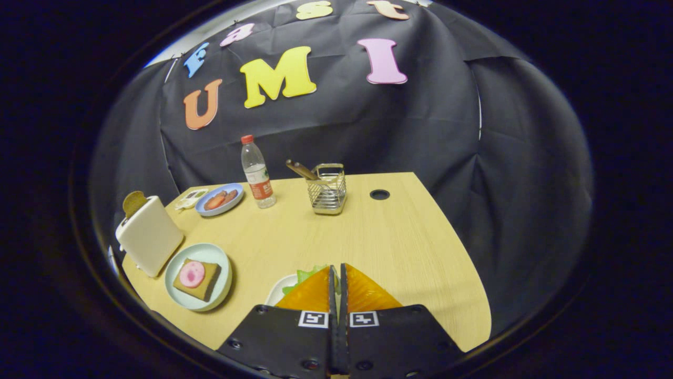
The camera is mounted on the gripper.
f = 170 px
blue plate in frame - Y.
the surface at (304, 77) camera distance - 0.545 m.
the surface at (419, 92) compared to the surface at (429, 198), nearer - The surface at (429, 198).
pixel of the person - Can't see any person.
